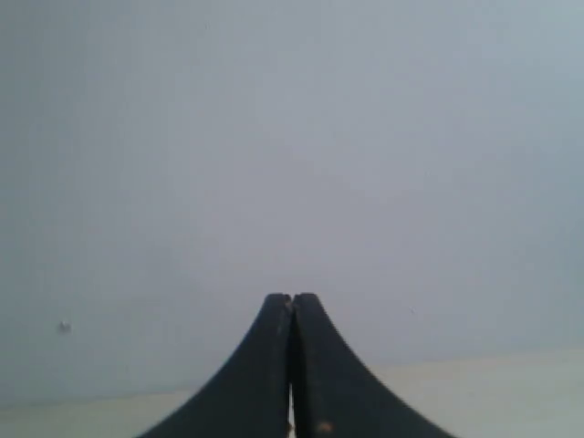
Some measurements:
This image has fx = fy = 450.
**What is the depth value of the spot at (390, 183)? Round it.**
64 centimetres

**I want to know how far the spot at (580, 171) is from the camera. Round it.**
61 centimetres

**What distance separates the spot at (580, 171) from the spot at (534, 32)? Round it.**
20 centimetres

